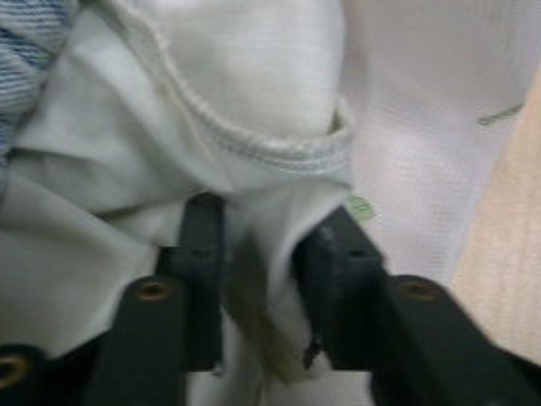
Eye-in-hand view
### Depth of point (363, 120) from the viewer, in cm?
13.1

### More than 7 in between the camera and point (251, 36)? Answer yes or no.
no

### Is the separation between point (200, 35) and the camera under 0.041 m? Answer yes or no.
no

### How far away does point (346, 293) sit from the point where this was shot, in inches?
2.9

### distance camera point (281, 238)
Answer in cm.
8.8

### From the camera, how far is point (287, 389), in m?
0.101

